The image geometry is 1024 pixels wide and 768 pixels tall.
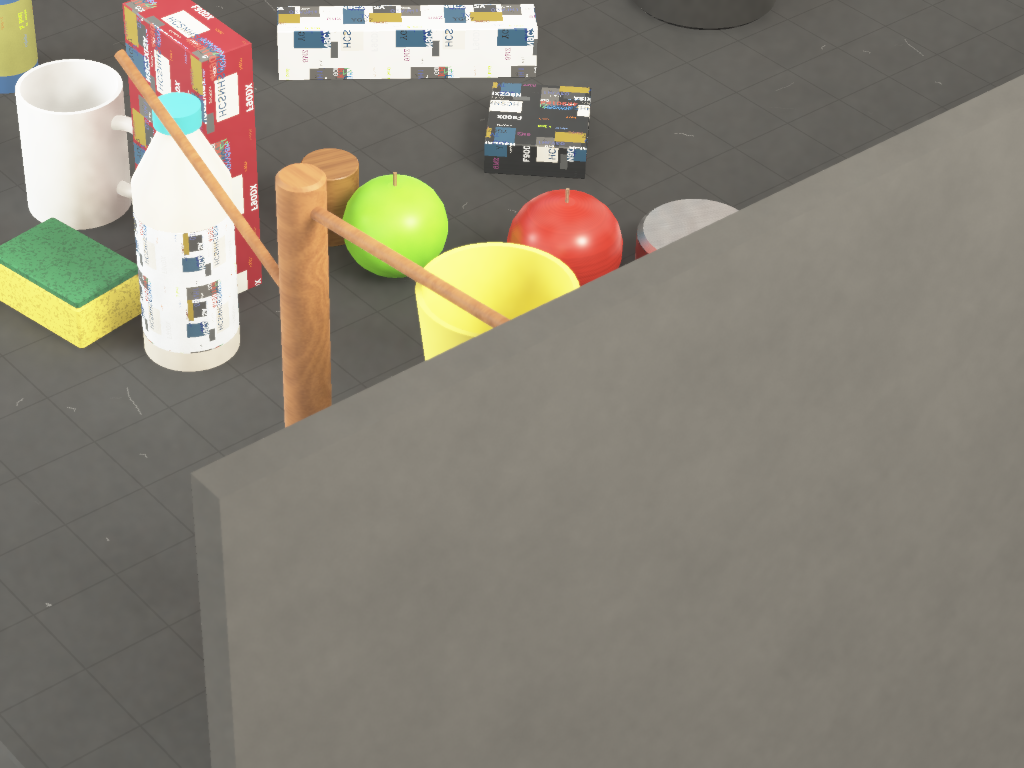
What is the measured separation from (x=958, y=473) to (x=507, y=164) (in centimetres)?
53.8

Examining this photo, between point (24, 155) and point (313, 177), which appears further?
point (24, 155)

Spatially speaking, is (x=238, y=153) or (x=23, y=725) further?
(x=238, y=153)

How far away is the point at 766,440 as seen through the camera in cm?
119.7

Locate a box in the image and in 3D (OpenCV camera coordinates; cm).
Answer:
(537, 130), at (1.9, -18.5, 178.0)

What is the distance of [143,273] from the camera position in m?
1.556

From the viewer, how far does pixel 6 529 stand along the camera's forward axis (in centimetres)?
146.4

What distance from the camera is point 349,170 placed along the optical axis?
1678 mm

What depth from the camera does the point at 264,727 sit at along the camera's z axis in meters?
1.046

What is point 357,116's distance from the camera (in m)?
1.838

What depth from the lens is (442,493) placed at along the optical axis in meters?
1.045

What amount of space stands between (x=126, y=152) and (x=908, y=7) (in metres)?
0.673

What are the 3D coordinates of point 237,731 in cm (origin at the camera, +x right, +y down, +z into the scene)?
(-11.6, 14.7, 103.4)

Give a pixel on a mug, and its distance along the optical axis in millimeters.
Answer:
[74, 142], 1667 millimeters

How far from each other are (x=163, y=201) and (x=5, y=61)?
1.264 feet

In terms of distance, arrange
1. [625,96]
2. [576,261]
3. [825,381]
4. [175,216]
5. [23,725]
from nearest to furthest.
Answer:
[825,381]
[23,725]
[175,216]
[576,261]
[625,96]

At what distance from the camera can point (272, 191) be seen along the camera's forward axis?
175.6cm

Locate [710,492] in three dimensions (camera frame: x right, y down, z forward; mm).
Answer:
(97, 53, 1187)

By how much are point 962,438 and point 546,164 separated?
0.530m
